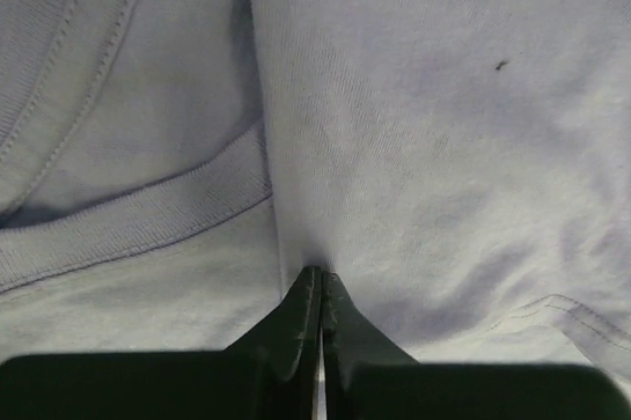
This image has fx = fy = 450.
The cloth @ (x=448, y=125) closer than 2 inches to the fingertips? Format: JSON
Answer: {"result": false}
